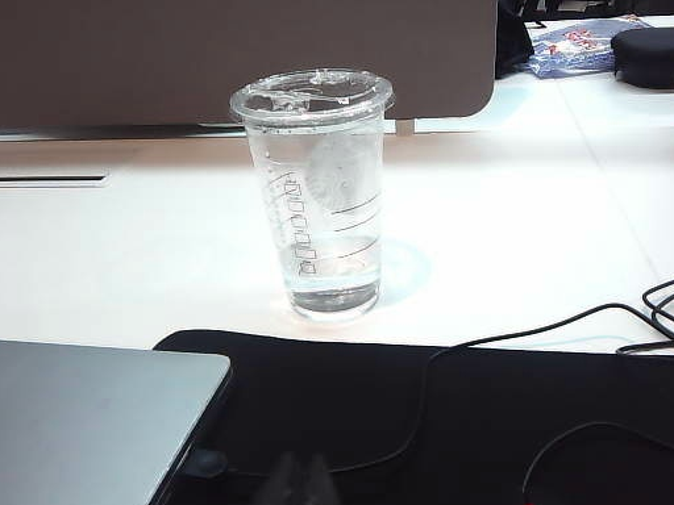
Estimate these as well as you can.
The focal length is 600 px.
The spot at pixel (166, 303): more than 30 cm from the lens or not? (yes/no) yes
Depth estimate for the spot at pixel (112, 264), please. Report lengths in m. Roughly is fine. 0.50 m
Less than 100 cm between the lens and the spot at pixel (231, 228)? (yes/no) yes
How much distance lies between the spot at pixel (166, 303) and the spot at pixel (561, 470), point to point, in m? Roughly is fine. 0.29 m
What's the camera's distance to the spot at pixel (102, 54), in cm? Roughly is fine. 73 cm
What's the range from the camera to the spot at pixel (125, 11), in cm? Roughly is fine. 70 cm
